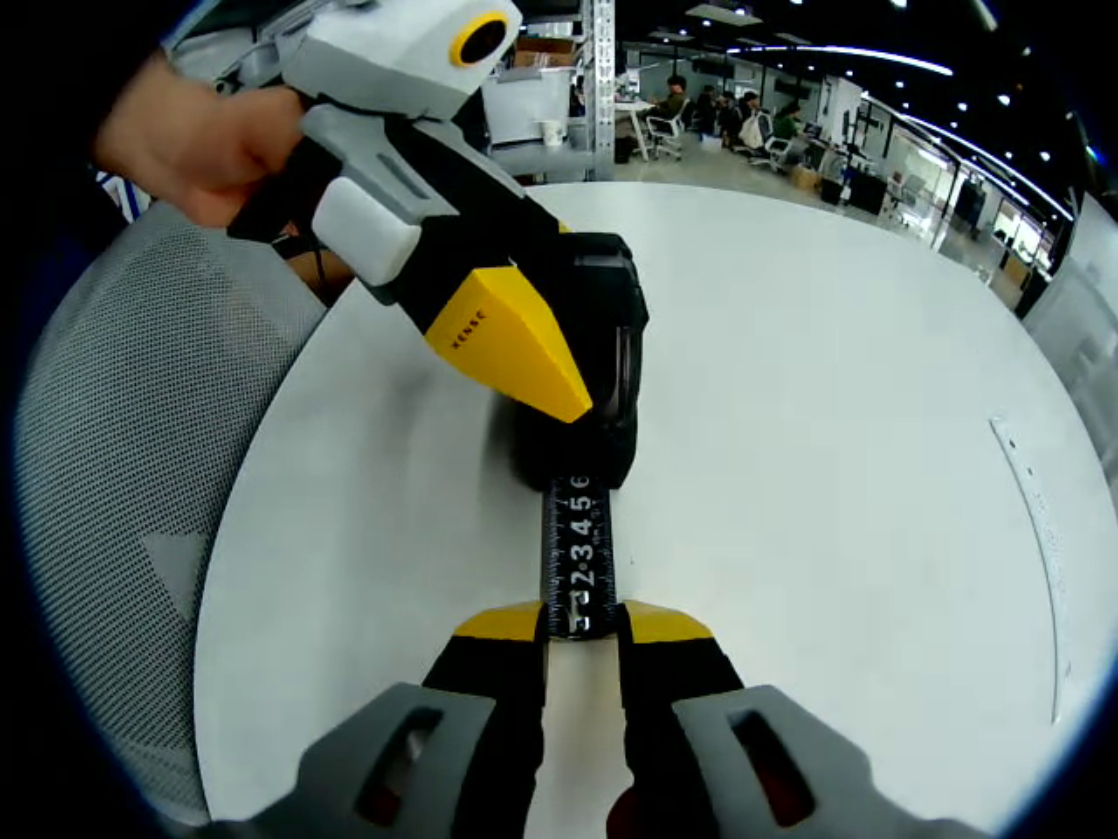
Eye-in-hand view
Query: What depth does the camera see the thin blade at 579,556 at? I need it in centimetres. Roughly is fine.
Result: 12 cm
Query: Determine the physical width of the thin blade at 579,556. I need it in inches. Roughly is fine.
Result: 1 in
